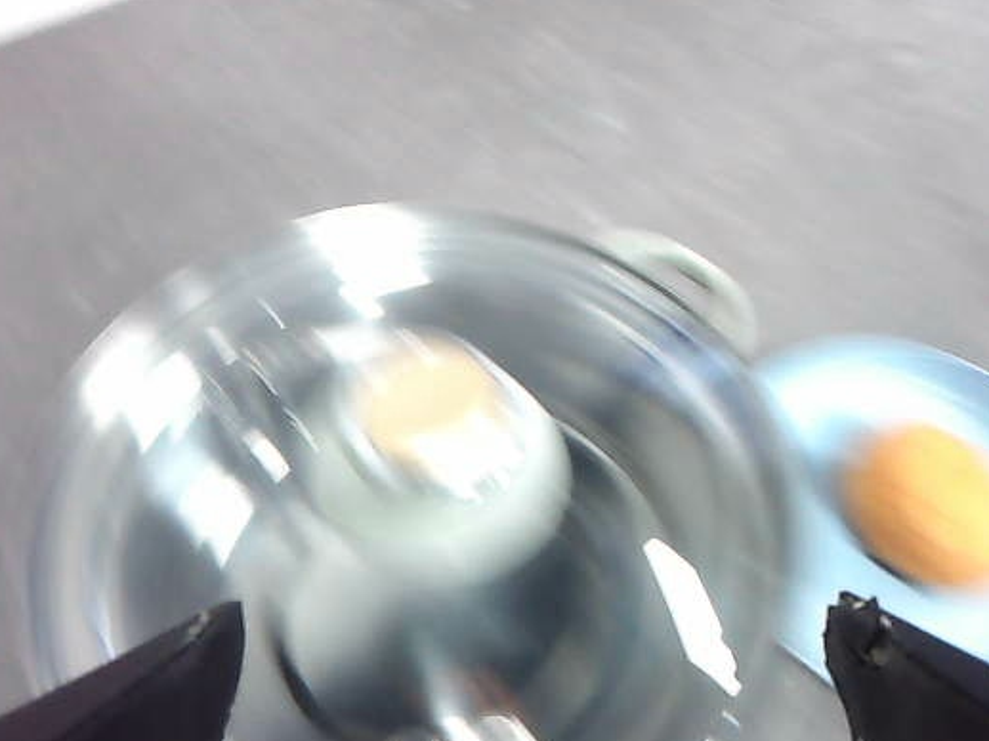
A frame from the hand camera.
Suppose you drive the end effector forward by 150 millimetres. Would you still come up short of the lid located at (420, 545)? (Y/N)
N
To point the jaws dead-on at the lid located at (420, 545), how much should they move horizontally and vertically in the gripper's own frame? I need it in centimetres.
Move the gripper 3 centimetres to the left and 4 centimetres down.
